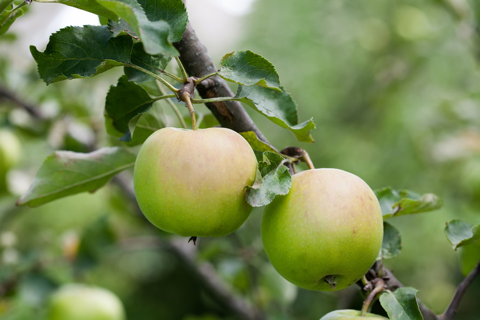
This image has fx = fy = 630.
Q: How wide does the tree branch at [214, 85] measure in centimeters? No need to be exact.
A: around 2 cm
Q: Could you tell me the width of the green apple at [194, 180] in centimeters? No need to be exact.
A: around 7 cm
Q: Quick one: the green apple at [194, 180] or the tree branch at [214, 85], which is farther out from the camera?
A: the tree branch
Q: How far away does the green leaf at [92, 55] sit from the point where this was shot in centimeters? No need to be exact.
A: around 39 cm
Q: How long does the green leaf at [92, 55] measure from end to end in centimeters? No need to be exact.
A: around 8 cm
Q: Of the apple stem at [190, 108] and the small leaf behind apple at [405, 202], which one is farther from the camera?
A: the small leaf behind apple
